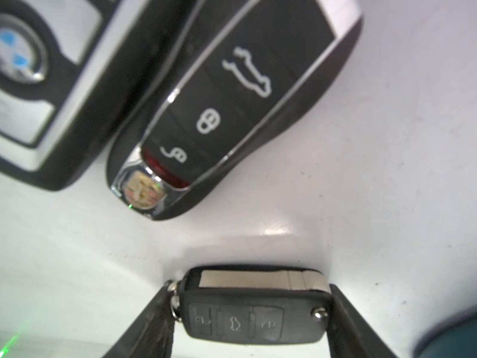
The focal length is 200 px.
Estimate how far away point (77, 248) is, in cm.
8.0
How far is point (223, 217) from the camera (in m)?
0.08
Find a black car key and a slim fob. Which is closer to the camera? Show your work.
Black car key: pixel (263, 55), depth: about 4.1 cm
Slim fob: pixel (263, 305), depth: about 7.7 cm
Compare the depths: 4.1 < 7.7
Closer to the camera: black car key
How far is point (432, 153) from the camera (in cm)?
6.7
